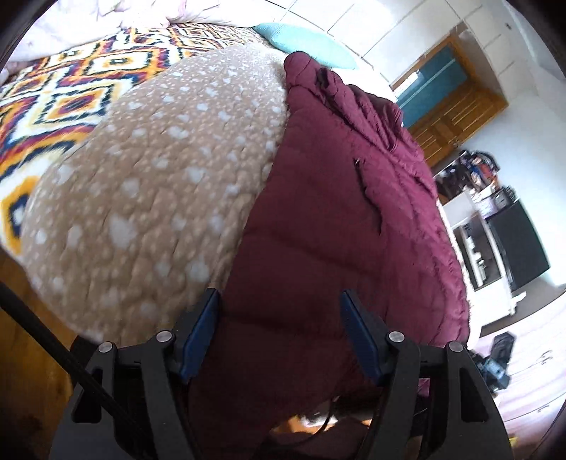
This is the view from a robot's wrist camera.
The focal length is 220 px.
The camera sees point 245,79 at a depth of 10.6 inches.
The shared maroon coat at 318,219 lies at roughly 6.2 inches from the camera.
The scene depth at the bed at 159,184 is 4.8 inches.
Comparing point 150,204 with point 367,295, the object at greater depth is point 367,295.
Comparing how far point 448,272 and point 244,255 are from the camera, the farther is point 448,272.
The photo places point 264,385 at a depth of 3.7 inches.
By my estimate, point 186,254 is 4.6 inches from the camera.
